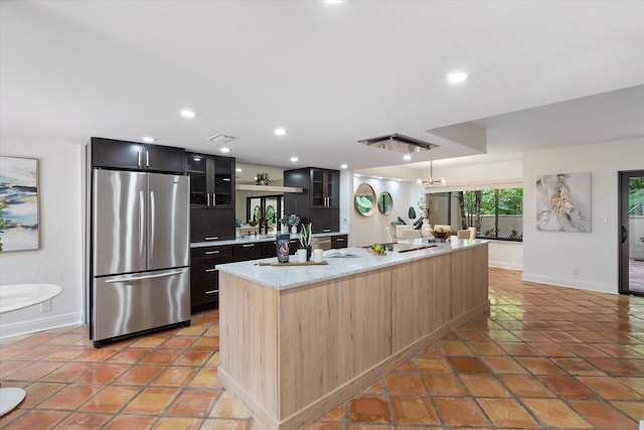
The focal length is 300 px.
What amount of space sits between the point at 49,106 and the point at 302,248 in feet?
7.61

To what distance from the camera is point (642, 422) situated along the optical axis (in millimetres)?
1797

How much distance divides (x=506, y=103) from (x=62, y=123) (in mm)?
3932

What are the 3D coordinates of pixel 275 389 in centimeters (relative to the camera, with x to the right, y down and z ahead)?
(-30, 111, 193)

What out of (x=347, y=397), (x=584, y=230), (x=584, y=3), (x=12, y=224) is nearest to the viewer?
(x=584, y=3)

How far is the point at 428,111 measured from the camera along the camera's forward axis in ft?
8.55

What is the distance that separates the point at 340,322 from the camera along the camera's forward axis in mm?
2268

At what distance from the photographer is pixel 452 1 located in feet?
4.05

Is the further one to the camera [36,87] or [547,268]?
[547,268]

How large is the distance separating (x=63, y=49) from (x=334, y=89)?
5.02 feet

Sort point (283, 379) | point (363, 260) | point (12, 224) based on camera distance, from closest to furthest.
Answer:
point (283, 379) < point (363, 260) < point (12, 224)

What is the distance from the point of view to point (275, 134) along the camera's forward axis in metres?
3.35

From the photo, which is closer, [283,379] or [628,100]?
[283,379]

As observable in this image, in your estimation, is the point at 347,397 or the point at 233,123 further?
the point at 233,123

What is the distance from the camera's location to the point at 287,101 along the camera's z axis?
2340 millimetres

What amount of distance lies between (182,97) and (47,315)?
3.41 m

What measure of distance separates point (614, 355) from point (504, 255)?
15.0ft

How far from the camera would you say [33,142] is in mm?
3576

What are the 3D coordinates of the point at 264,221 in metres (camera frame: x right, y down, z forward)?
(-1.07, 0.11, 5.61)

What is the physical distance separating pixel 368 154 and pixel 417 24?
3.21 metres

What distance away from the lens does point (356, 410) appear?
7.02 ft

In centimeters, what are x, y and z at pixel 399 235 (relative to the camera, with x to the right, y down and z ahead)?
(205, 53, 798)

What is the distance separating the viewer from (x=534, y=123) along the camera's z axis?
385 cm
